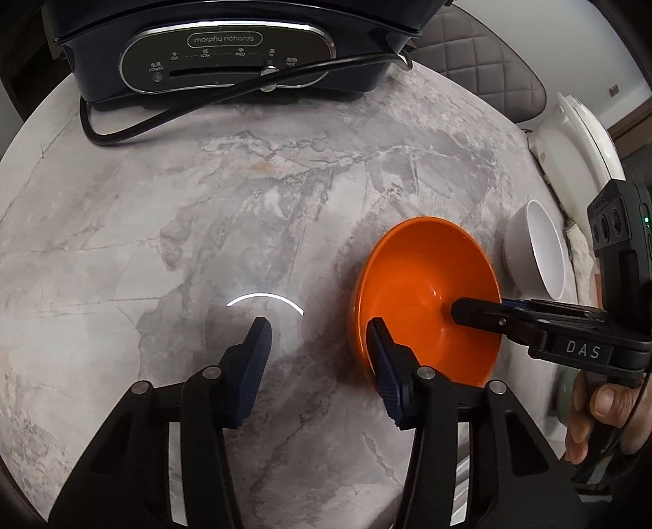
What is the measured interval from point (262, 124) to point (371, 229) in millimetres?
114

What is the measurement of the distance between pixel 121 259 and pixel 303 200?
4.83 inches

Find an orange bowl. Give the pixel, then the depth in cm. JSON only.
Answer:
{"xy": [424, 285], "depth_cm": 16.2}

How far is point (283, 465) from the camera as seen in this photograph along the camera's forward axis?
114 millimetres

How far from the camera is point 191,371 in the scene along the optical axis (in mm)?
115

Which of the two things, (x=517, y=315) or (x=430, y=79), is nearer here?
(x=517, y=315)

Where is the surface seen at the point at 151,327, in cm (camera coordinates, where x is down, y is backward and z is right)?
(3.7, -11.4, -9.2)

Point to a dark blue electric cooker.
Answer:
(228,53)

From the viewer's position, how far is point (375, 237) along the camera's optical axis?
17.1cm

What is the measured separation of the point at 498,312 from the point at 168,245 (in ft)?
0.671

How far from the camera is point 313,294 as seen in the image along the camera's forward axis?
0.148 meters

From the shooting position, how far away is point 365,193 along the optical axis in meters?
0.179

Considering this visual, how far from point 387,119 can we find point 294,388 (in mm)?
245

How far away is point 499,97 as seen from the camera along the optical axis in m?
0.476

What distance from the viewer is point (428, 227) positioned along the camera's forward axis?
0.446 ft

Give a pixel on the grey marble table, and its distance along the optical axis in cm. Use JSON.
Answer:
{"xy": [204, 204], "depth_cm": 14.1}

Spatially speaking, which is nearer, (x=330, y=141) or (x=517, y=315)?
(x=517, y=315)

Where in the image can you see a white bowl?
(542, 252)

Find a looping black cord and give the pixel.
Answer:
[163,118]

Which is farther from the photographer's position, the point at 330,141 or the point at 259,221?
the point at 330,141

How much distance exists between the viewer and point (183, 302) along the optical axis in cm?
12.4

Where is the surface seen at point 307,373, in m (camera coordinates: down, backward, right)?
(0.064, -0.134, -0.006)
